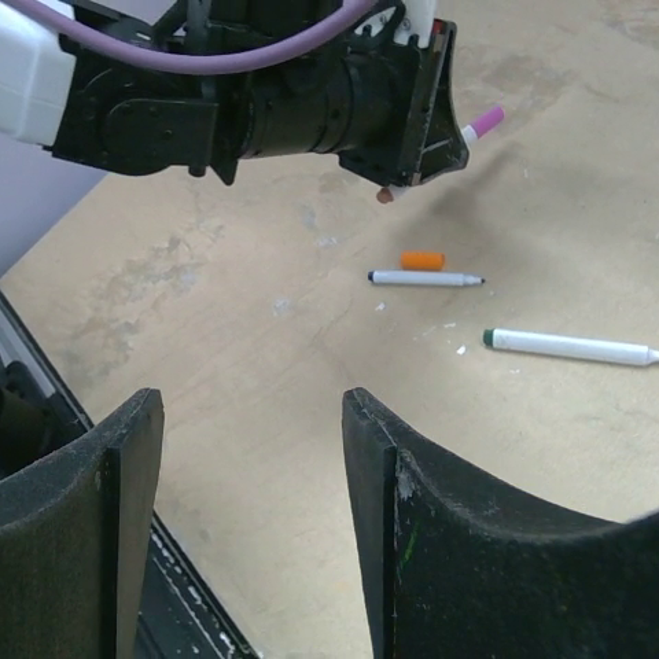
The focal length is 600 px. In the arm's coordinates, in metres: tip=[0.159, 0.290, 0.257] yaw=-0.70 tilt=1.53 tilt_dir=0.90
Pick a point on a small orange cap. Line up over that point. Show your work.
Small orange cap: pixel (415, 260)
Going straight down, the gripper lands at: (442, 598)
Offset right in the picture ≈ 0.023 m, ignoring height (the point only appears left of the landing spot because of the viewpoint)
Offset up in the picture ≈ 0.233 m
Picture right, in the arm's axes = (cos(yaw), sin(yaw)) = (cos(-0.70), sin(-0.70)) = (0.765, -0.644)
Picture up, in the arm's axes = (-sin(yaw), cos(yaw)) = (0.644, 0.765)
Move = offset right · picture right + offset up · picture up = 0.023 · (0.765, -0.644) + 0.233 · (0.644, 0.765) = (0.168, 0.163) m
Target = tip + move = (0.159, 0.290) + (0.168, 0.163) = (0.327, 0.453) m
Distance to move = √(0.168² + 0.163²) = 0.234 m
Lined up before moving (within 0.02 m)? 0.234 ≥ 0.02, so no
